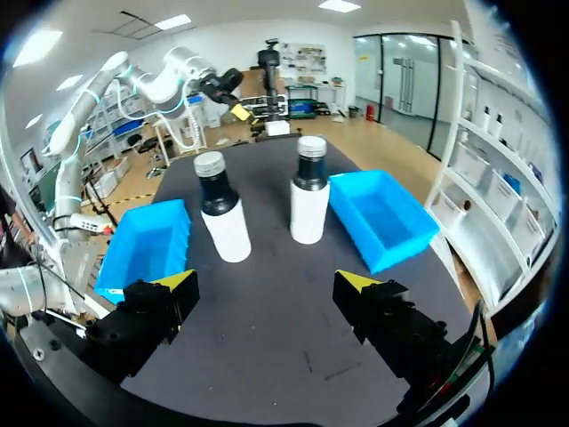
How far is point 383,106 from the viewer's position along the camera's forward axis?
331.1cm

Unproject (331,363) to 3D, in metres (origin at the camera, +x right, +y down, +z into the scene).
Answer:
(0.081, 0.221, 0.190)

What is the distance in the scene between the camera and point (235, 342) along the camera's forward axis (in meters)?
0.223

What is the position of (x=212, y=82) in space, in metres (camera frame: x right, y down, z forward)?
(-0.166, -0.337, 0.401)

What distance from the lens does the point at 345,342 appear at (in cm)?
21.1

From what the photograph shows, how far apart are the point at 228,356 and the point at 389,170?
2466 mm

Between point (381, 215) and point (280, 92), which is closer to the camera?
point (381, 215)

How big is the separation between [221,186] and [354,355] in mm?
312

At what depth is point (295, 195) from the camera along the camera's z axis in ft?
0.996

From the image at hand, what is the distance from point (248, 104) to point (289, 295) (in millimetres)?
3732

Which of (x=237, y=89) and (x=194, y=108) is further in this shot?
(x=237, y=89)

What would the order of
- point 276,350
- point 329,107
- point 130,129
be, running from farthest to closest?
1. point 329,107
2. point 130,129
3. point 276,350

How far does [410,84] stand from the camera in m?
2.346

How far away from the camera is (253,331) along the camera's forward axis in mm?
238

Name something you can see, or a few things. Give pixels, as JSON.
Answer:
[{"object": "white wall", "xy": [241, 40]}]

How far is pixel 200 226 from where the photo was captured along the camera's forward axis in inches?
16.19

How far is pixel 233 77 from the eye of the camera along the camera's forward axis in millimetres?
399

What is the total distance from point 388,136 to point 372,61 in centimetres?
214.3
